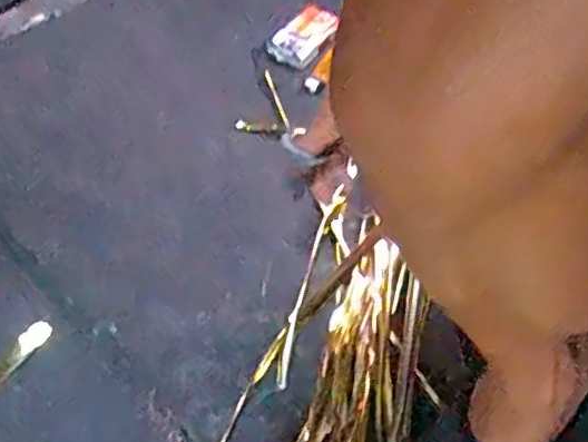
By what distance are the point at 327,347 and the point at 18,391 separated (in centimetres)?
28.2

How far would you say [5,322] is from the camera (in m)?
0.63

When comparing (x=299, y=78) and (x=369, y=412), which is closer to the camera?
(x=369, y=412)

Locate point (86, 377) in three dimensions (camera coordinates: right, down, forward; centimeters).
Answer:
(-18.9, 14.3, 62.3)

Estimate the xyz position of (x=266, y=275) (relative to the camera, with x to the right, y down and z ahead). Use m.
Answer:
(-0.027, 0.055, 0.692)

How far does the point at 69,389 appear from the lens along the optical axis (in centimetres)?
61.5

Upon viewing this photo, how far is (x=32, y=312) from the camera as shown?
0.64 meters

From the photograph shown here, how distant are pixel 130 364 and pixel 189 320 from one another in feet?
0.23

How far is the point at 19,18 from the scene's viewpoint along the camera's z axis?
0.89 m

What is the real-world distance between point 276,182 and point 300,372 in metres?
0.22

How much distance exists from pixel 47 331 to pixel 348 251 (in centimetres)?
30.1

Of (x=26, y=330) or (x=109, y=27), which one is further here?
(x=109, y=27)

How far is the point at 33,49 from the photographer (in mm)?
873

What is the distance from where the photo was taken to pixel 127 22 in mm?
952

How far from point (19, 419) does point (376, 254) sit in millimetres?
365

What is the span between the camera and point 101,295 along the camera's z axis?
0.67 meters

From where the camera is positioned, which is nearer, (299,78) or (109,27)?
(299,78)

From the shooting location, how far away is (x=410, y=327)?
25.71 inches

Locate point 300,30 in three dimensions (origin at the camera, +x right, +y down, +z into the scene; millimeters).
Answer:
(8, -240, 866)

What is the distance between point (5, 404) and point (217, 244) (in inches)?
9.78

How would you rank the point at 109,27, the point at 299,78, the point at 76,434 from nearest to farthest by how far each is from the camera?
1. the point at 76,434
2. the point at 299,78
3. the point at 109,27

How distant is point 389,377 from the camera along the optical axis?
628mm

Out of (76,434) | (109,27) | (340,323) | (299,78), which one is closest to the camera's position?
(76,434)
